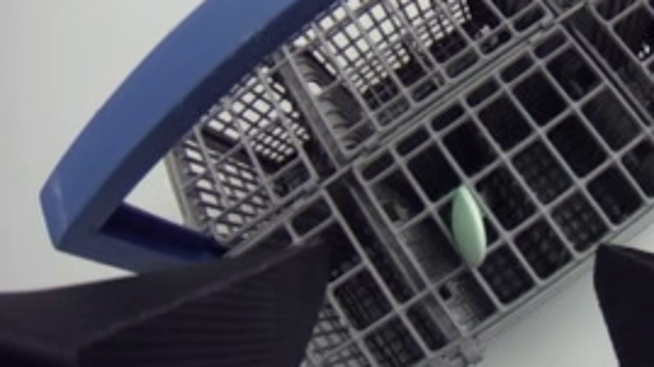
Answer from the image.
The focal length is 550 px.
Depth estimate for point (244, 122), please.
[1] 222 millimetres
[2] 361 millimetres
[1] 222 millimetres
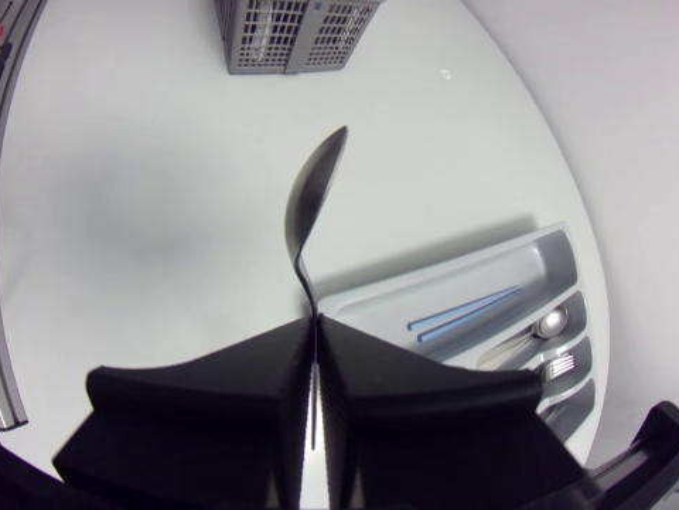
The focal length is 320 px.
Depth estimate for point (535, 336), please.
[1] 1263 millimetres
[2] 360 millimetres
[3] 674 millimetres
[2] 360 millimetres
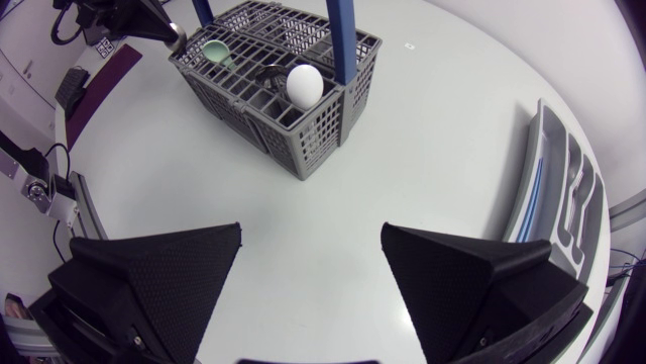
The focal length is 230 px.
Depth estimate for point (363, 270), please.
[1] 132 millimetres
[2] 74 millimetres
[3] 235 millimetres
[3] 235 millimetres
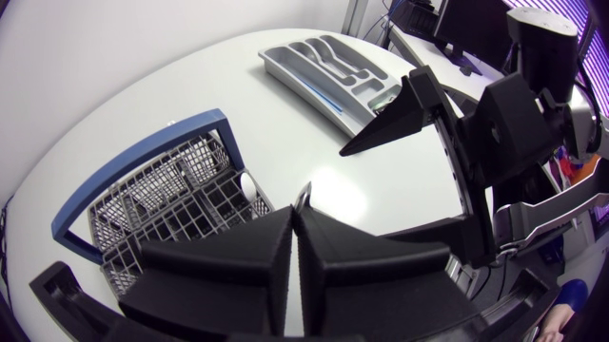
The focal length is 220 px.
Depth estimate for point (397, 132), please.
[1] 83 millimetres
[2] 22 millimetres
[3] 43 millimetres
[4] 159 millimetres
[4] 159 millimetres
